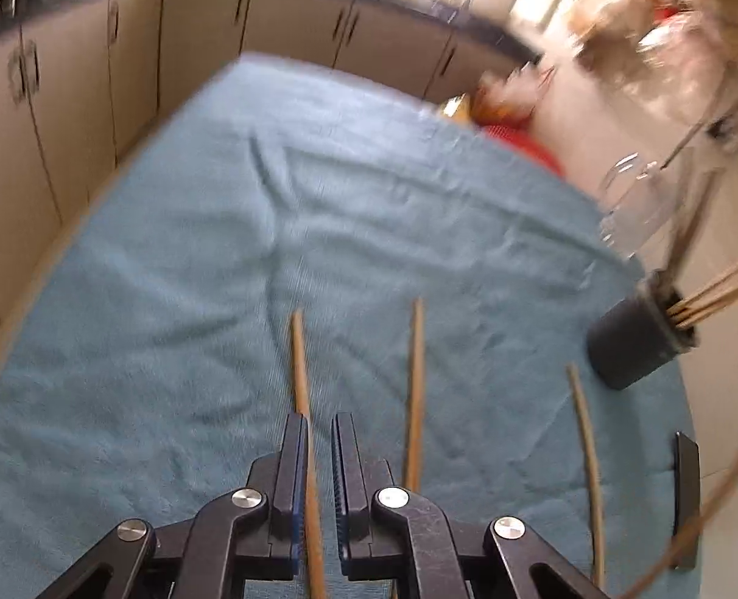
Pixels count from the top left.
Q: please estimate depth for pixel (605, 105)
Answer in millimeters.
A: That's 780 mm.
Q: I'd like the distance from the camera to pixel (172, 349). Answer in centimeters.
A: It's 18.6 cm away.
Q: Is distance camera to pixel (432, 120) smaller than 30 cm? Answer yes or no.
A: no
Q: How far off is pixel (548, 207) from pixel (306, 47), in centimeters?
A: That's roughly 117.9 cm.
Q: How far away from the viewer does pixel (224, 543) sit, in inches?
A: 2.2 in or so.
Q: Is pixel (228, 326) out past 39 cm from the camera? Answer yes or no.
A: no
